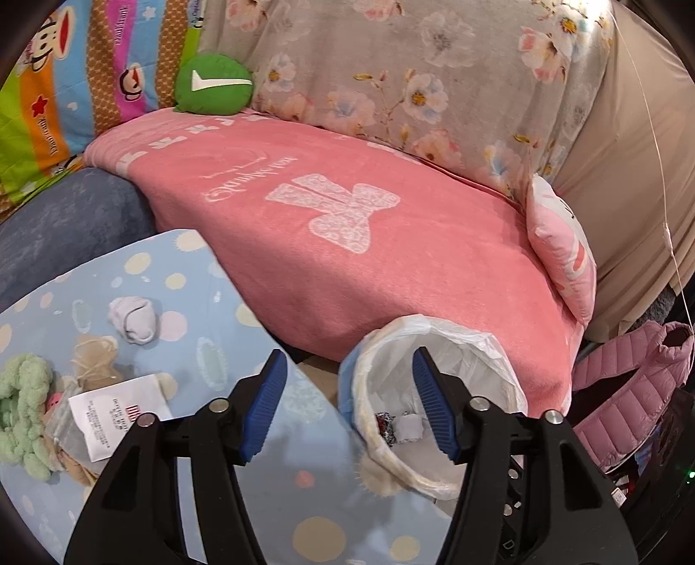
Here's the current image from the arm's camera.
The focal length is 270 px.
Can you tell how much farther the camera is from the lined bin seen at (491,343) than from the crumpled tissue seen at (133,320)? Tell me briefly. Close to 4.8 inches.
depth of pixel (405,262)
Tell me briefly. I'd say 17.1 inches.
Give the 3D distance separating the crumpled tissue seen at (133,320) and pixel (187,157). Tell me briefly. Somewhere around 18.6 inches.
